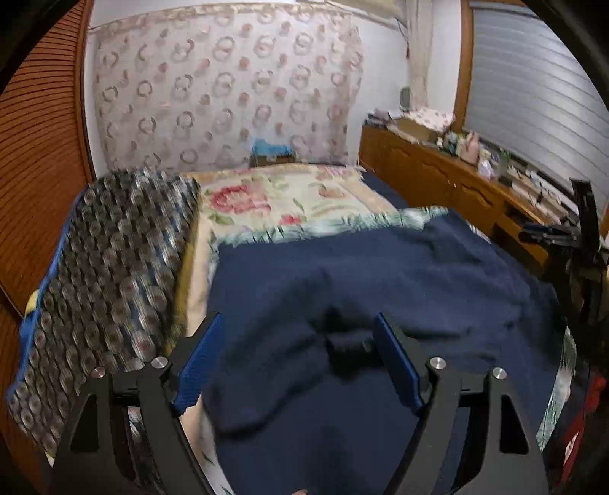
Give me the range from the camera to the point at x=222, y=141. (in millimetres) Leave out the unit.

1612

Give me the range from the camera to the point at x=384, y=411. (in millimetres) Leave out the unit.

146

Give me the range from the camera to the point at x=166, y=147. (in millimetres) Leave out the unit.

1471

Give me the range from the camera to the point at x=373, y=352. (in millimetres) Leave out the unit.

185

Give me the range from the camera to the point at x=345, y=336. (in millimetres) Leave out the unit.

195

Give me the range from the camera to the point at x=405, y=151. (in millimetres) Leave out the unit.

1493

